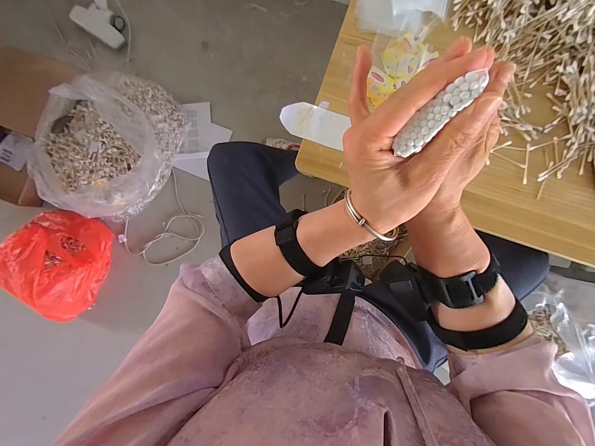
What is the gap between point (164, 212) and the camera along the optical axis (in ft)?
3.455

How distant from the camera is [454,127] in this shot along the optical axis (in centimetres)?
15.1

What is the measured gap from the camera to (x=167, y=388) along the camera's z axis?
0.184m

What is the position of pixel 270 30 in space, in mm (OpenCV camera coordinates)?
(-107, -760, 997)

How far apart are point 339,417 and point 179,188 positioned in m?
1.029

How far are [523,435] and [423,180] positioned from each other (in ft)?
0.756

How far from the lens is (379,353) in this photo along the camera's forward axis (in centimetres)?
34.4

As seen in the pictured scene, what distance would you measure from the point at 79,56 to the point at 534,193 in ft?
5.302

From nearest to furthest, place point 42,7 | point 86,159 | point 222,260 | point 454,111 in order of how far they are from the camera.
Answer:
point 454,111
point 222,260
point 86,159
point 42,7

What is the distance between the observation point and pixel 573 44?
425mm

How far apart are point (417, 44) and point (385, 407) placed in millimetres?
565

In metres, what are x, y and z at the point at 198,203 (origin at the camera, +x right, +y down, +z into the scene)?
(-0.401, -0.077, 1.022)

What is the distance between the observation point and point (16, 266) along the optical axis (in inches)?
34.84

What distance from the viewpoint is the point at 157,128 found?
90.4 cm

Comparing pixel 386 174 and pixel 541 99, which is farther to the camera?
pixel 541 99

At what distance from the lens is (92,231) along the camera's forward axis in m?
0.926

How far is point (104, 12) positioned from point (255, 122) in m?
0.718

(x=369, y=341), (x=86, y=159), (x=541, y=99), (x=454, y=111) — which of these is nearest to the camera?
(x=454, y=111)

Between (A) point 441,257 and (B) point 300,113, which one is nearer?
(A) point 441,257

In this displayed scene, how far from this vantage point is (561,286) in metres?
0.744

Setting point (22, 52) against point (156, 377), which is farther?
point (22, 52)

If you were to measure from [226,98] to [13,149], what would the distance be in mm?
967

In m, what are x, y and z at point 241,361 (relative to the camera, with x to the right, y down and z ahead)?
(-0.058, 0.141, 0.258)
